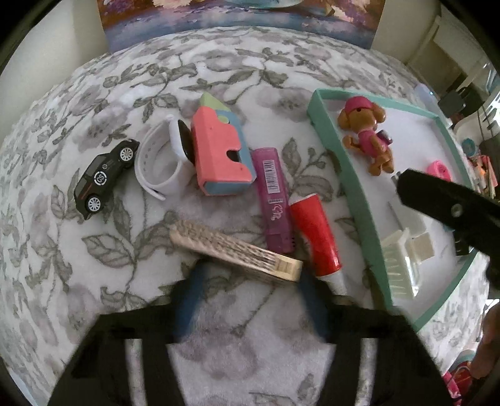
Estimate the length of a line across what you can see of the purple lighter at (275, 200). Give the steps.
True size: about 2.0 cm
Edge pixels: (260, 203), (288, 198)
Apparent size = sqrt((288 - 260)^2 + (203 - 198)^2) = 28 px
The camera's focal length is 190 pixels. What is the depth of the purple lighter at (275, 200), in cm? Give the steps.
Depth = focal length * true size / apparent size = 190 * 2.0 / 28 = 13.6 cm
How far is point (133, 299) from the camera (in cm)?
11.1
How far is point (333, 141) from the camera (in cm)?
13.4
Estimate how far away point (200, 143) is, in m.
0.12
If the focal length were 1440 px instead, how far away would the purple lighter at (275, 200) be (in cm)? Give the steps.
Depth = focal length * true size / apparent size = 1440 * 2.0 / 28 = 102.9 cm
